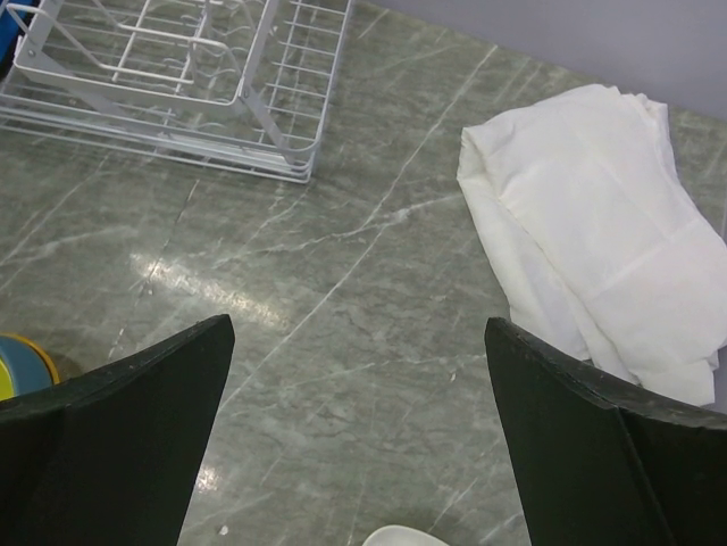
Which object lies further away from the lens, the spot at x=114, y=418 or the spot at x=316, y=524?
the spot at x=316, y=524
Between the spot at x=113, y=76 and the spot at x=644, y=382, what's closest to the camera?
the spot at x=644, y=382
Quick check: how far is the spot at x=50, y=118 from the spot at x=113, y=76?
8.6cm
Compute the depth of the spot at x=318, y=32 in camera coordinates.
56.4cm
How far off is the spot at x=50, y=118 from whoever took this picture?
51.3cm
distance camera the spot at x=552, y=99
54.0cm
